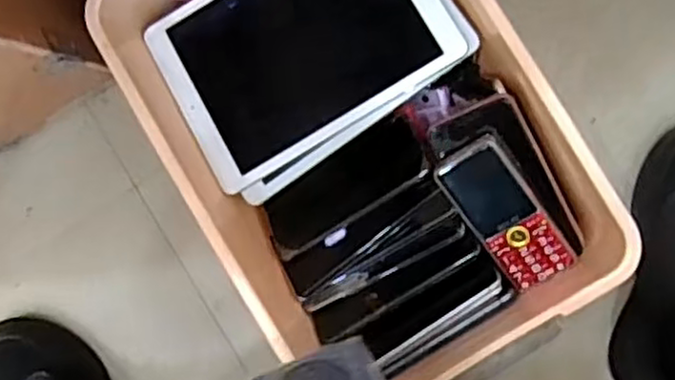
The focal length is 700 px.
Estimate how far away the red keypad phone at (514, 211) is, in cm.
56.6
